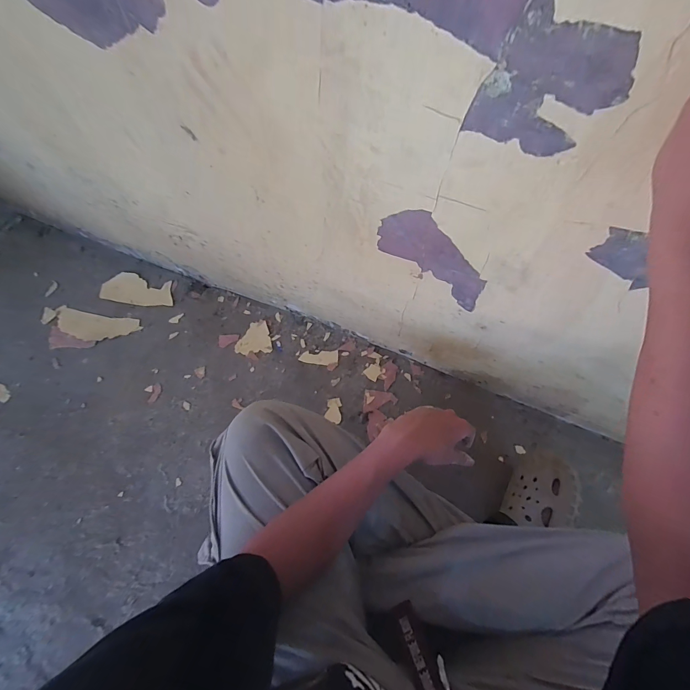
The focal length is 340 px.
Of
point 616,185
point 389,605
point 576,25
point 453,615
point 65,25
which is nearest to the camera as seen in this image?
point 576,25

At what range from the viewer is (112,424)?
72.7 cm

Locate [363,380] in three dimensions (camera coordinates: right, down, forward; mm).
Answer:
(39, 74, 725)

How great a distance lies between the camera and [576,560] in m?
0.42

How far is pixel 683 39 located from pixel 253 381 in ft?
2.36

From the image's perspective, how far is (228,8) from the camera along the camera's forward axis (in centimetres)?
27.9

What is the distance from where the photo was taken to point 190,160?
47.2 cm

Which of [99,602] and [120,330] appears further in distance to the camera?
[120,330]

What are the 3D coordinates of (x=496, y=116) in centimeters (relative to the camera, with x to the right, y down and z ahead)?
(11.9, -18.0, 26.9)

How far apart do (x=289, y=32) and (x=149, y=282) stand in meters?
0.74

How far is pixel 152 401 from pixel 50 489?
24.4 cm

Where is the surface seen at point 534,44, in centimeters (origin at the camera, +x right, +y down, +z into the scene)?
(12.4, -19.6, 22.3)

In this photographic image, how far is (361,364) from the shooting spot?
0.74 m

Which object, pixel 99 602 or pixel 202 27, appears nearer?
pixel 202 27

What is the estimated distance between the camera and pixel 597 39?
0.687ft

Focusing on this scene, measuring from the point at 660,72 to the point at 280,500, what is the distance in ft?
1.71

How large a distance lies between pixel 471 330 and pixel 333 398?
12.41 inches

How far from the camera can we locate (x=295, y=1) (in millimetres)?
254

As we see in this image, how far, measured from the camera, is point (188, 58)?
332 millimetres

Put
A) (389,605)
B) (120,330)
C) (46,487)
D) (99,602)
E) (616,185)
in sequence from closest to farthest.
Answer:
(616,185), (389,605), (99,602), (46,487), (120,330)

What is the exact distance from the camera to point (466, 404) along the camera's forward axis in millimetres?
717

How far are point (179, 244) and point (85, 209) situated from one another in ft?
0.90

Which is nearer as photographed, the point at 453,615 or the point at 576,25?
the point at 576,25
